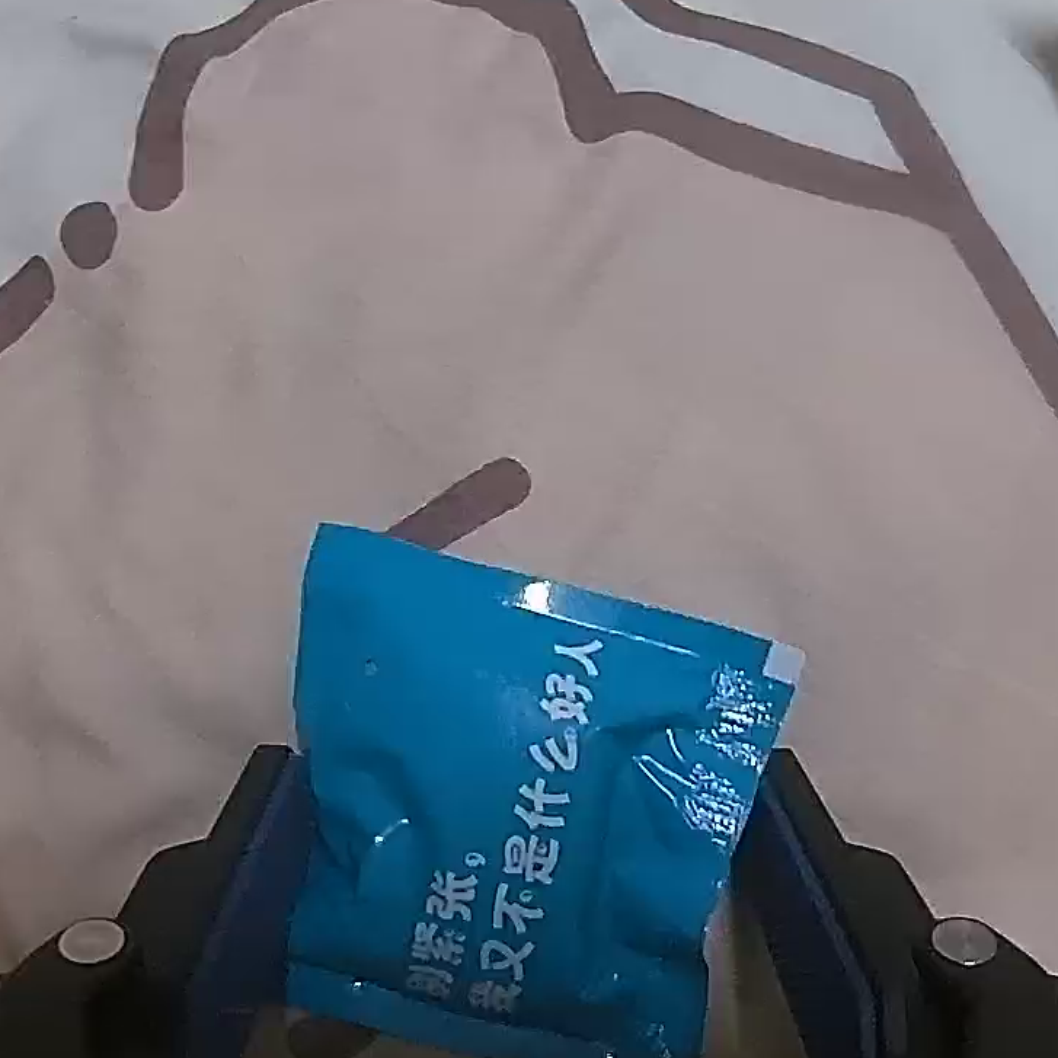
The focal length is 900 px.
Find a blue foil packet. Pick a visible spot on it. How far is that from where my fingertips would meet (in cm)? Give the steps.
Where the fingertips would meet: pixel (536, 787), depth ≈ 12.9 cm
Blue foil packet: pixel (531, 761), depth ≈ 10.0 cm
Ahead = object depth - fingertip depth = 10.0 - 12.9 = -2.9 cm
Right of the fingertips ≈ -0.1 cm
Down from the fingertips ≈ -1.1 cm
Distance = √(ahead² + right² + down²) = √((-2.9)² + (-0.1)² + (-1.1)²) = 3.1 cm
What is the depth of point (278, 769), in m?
0.102
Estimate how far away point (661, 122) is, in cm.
14.0
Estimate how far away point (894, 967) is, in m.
0.072
